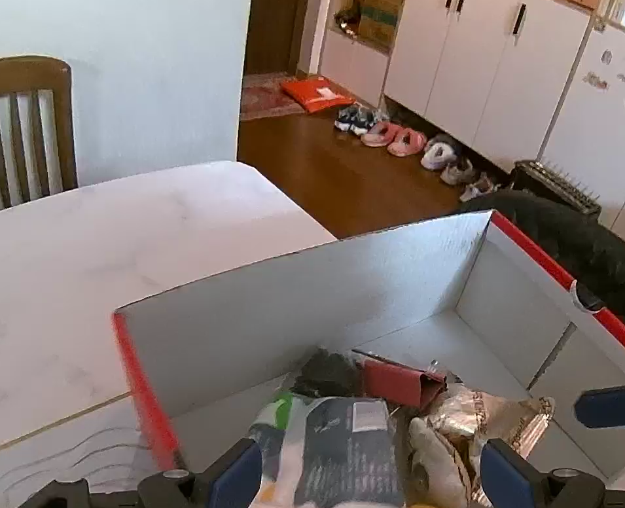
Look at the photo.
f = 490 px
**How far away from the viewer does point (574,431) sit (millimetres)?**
~319 mm.

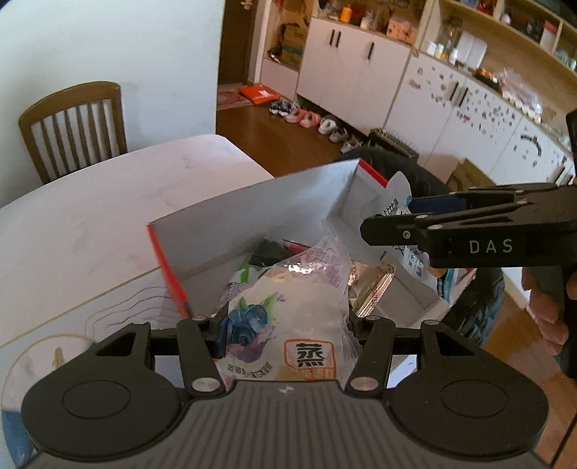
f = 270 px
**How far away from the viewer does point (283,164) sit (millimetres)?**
~1841 mm.

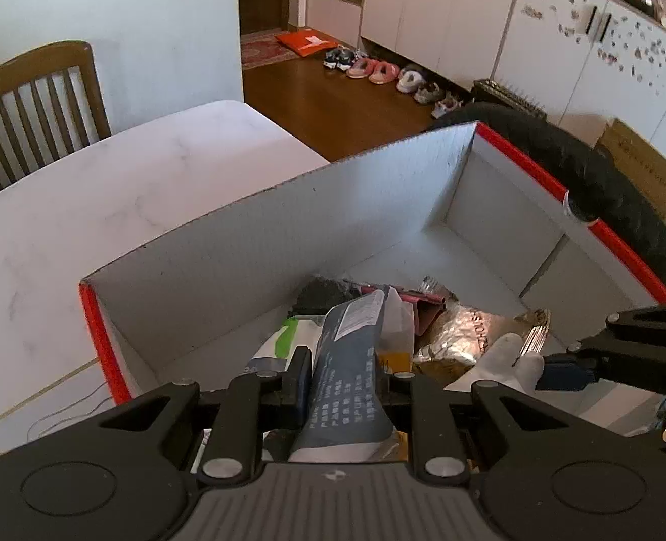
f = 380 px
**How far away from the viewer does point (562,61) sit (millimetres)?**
~1248 mm.

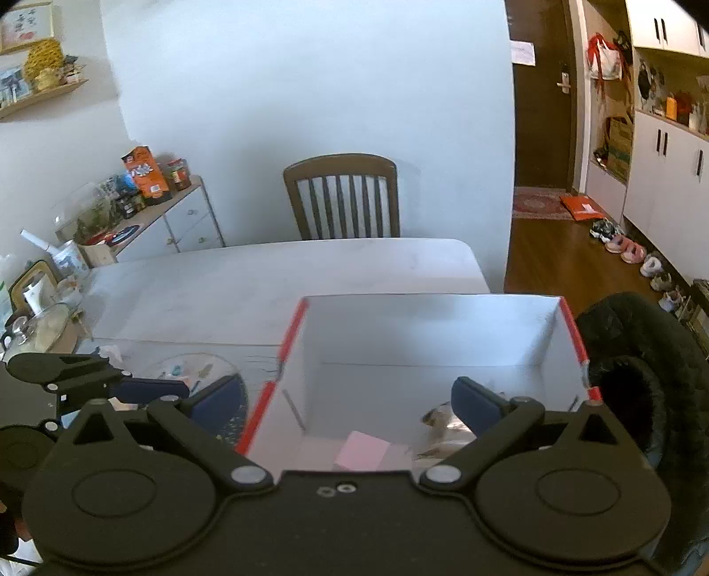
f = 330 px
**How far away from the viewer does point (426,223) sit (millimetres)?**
~1309 mm.

